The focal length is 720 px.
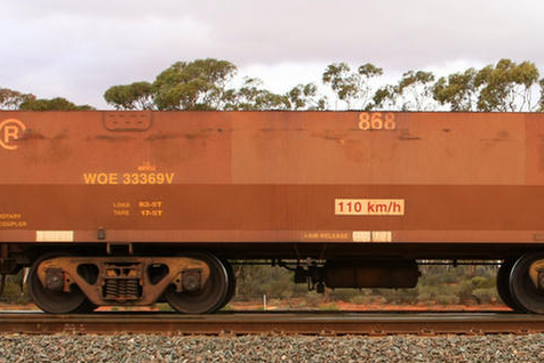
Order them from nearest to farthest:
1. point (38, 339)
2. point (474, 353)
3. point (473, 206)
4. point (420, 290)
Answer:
point (474, 353), point (38, 339), point (473, 206), point (420, 290)

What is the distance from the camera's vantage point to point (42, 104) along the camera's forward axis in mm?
29662

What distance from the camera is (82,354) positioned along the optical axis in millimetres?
7595

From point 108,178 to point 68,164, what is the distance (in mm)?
615

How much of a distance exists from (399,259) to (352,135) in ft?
7.01

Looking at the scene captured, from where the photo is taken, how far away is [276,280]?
24193mm

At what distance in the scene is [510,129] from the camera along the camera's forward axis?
10.3 meters

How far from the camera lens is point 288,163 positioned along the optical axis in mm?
10681

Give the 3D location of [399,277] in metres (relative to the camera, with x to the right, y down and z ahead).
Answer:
(2.01, 1.52, 11.17)

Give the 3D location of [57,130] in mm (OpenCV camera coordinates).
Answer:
(-3068, -709, 11281)

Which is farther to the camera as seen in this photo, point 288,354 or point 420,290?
point 420,290

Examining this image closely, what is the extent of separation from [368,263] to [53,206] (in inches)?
187

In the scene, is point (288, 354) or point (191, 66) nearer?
point (288, 354)

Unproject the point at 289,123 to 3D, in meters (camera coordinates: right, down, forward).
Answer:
(0.28, -0.84, 10.76)

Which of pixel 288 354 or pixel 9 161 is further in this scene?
pixel 9 161

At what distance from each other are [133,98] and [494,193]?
2619cm

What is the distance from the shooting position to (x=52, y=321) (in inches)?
396

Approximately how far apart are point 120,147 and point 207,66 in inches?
898

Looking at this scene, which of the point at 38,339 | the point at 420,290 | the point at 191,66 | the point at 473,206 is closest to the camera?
the point at 38,339

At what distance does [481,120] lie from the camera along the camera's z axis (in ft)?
34.1

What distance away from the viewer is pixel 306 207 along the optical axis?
1059 centimetres

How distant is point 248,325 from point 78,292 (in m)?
3.10

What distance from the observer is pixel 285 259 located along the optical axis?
38.7 feet
